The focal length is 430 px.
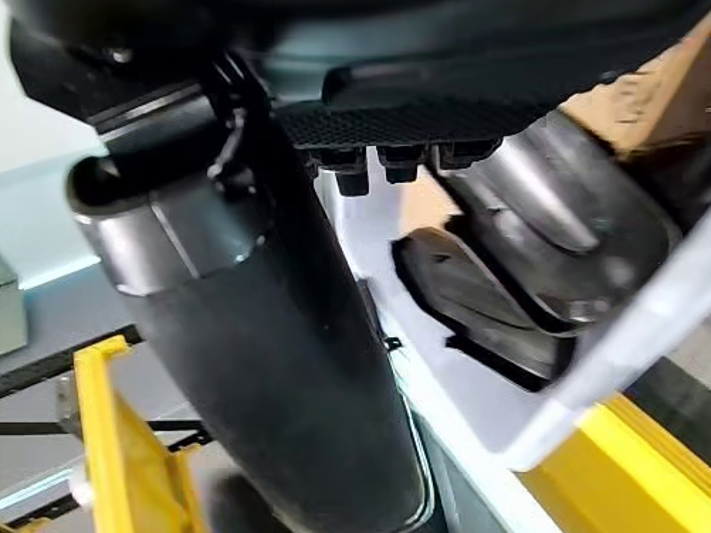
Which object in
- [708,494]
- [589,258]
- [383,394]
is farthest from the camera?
[708,494]

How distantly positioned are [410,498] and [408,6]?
0.090m

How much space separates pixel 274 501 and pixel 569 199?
14.36 inches

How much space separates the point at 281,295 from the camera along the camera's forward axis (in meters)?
0.060

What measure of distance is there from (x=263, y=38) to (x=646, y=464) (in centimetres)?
83.1

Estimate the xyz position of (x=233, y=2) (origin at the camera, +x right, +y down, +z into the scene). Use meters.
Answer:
(-0.013, -0.028, 0.048)

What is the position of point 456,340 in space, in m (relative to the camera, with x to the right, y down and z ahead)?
(0.133, 0.098, 0.559)

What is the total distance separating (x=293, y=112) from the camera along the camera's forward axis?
0.069 metres

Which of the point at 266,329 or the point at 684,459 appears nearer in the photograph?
the point at 266,329

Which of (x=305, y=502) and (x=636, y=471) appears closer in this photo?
(x=305, y=502)

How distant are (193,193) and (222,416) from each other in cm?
3.5

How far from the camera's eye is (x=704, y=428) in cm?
73.7

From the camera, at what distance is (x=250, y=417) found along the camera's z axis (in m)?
0.067

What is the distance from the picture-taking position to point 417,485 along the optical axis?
9.1 centimetres

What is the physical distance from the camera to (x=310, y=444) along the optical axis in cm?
7.1

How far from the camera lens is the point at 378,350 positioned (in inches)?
2.96

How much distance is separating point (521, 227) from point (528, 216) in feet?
0.047

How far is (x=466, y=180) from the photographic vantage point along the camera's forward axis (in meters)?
0.456

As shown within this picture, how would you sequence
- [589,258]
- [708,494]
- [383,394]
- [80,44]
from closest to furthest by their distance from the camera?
1. [80,44]
2. [383,394]
3. [589,258]
4. [708,494]

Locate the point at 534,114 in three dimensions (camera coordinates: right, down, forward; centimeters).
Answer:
(3.0, -2.5, 7.4)

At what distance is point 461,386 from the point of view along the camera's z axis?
1.850 ft

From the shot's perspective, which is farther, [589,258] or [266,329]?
[589,258]
